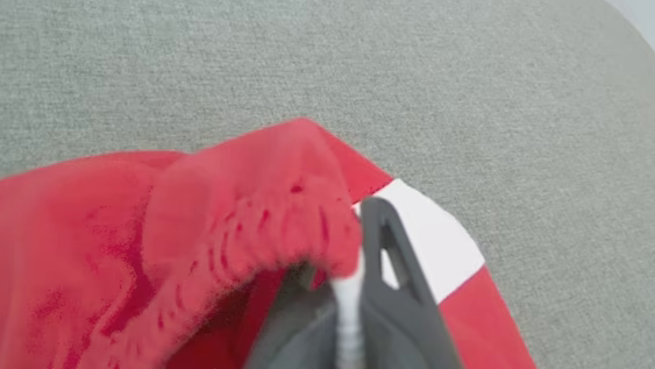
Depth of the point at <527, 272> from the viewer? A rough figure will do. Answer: 26 centimetres
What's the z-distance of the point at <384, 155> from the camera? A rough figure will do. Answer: 26 centimetres
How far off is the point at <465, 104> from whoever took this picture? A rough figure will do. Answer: 31 centimetres
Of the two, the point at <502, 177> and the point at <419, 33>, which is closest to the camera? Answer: the point at <502, 177>
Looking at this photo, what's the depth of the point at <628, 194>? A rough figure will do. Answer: 34 centimetres
